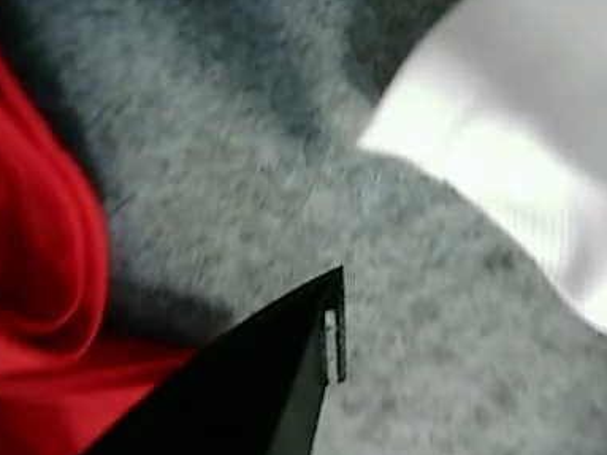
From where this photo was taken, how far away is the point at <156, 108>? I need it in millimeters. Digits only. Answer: 129
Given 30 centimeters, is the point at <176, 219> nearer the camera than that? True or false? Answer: True
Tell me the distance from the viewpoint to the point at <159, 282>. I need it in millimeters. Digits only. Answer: 153
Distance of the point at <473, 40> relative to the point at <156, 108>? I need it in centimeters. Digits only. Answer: 5.7
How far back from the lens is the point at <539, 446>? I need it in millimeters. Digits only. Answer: 168
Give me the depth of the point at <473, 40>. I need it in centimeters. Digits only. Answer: 10.8
